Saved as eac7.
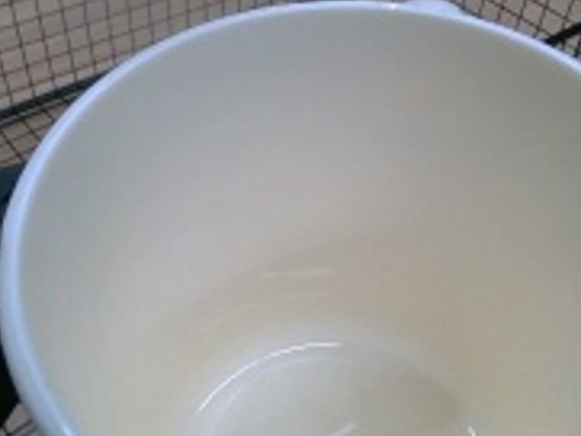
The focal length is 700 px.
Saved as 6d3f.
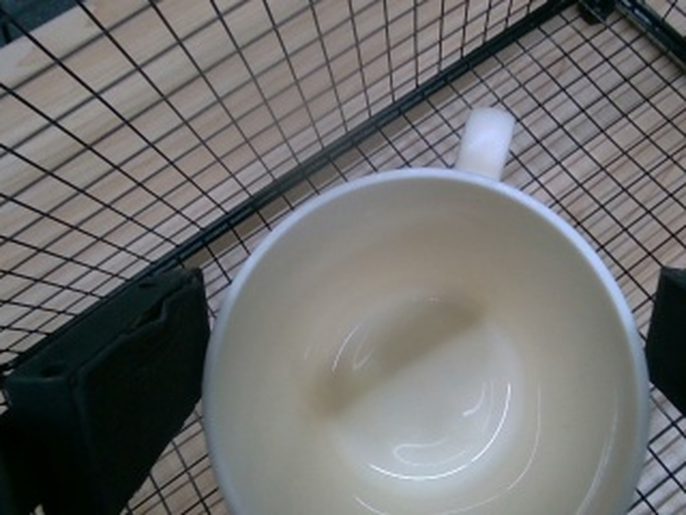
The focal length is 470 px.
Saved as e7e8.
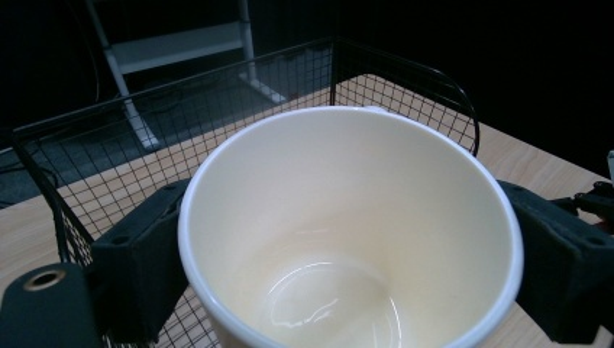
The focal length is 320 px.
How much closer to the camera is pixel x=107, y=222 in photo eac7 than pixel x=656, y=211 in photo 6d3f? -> 9 cm
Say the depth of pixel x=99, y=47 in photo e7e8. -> 153 cm
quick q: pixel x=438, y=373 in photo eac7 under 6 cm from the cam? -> No
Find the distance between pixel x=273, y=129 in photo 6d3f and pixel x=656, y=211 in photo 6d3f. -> 17 cm
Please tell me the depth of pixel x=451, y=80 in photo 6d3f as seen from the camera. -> 21 cm
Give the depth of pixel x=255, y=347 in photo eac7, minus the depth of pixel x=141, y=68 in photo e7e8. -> -155 cm
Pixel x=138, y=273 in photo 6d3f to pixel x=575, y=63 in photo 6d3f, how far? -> 22 cm
